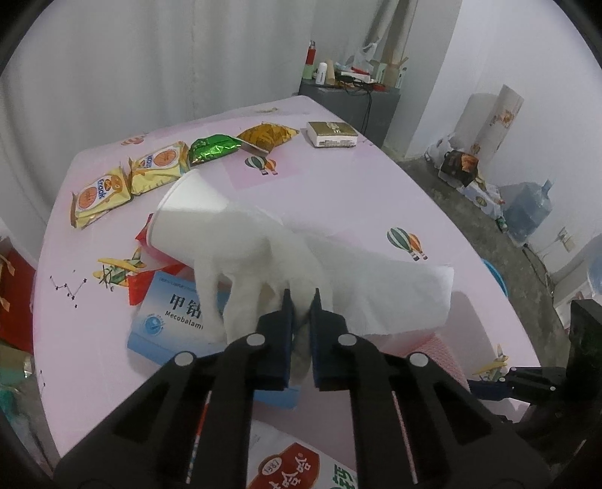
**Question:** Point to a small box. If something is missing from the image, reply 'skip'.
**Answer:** <331, 134>

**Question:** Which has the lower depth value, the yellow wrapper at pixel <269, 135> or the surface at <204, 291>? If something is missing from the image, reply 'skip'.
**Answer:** The surface at <204, 291> is the nearer one.

